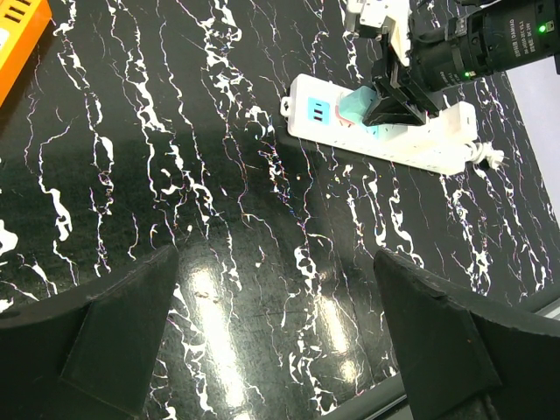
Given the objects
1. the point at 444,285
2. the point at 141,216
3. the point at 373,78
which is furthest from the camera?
the point at 141,216

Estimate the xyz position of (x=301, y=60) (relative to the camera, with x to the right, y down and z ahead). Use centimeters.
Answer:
(2.9, -21.8, 48.6)

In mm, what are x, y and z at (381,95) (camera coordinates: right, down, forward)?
(104, -121, 350)

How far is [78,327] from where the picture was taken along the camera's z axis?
2.96 inches

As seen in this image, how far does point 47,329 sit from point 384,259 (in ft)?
0.379

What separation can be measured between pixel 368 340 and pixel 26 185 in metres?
0.430

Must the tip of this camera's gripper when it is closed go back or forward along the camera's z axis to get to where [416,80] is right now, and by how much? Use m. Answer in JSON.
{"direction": "forward", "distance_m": 0.171}

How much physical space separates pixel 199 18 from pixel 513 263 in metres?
0.635

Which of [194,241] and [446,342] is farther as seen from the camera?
[194,241]

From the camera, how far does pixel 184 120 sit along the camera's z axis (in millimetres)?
402

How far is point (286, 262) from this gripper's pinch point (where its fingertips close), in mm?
277

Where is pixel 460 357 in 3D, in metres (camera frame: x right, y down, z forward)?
(0.043, 0.034, 0.081)

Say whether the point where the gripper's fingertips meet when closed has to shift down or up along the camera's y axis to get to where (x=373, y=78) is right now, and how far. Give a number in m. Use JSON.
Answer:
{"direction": "up", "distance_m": 0.151}

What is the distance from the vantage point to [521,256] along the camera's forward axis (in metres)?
0.607

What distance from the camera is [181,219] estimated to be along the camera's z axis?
0.381 m

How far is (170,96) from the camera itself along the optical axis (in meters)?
0.400

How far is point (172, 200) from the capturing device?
0.381 meters

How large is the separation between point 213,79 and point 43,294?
11.89 inches

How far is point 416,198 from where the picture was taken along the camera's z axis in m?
0.529

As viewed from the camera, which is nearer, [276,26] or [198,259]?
[198,259]

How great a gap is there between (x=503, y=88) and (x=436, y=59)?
0.486 meters

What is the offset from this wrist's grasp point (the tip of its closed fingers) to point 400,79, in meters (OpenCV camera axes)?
(0.112, -0.144, 0.165)

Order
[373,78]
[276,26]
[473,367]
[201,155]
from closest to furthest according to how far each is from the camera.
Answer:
[473,367] → [373,78] → [201,155] → [276,26]

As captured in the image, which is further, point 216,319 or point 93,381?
point 216,319

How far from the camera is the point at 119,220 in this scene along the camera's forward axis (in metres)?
0.355

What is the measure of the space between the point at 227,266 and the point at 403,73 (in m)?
0.271

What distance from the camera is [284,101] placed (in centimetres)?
45.6
